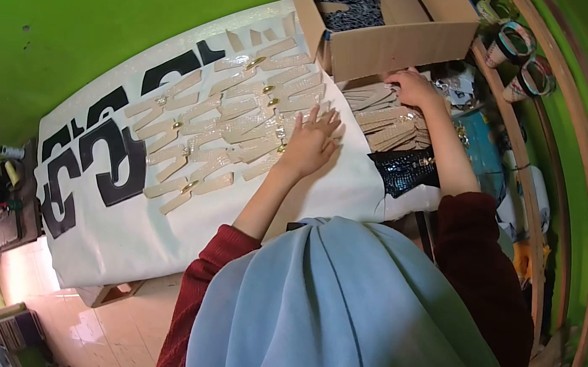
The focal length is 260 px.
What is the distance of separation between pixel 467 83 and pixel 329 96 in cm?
44.5

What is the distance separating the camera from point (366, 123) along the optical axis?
1.628ft

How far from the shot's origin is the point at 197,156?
539mm

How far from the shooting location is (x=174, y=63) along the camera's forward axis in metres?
0.563

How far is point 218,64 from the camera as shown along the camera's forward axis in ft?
1.780

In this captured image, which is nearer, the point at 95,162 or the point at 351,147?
the point at 351,147

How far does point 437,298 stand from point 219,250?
27.5 centimetres

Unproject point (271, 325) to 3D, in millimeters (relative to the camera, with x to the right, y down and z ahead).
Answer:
(-18, 107, 174)

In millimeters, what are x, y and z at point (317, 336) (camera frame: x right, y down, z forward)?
(16, 109, 160)

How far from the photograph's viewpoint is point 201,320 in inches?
6.92

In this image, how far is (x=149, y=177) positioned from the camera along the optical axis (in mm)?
542

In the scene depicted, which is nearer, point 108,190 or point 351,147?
point 351,147

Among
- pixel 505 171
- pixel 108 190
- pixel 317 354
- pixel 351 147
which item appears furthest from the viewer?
pixel 505 171

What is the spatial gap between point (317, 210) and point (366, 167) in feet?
0.421

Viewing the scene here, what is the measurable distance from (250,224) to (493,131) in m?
0.770

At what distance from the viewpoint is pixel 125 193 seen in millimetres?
543

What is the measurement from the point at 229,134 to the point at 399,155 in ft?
1.166

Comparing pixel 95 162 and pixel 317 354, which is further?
pixel 95 162

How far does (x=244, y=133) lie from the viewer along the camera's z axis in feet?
1.758

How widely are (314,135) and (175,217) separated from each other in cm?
35.2

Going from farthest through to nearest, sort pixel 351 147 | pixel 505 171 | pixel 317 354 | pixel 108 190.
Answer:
pixel 505 171 > pixel 108 190 > pixel 351 147 > pixel 317 354

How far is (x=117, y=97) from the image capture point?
0.565 meters

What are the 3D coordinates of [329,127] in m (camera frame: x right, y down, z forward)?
(0.060, -0.096, 0.436)
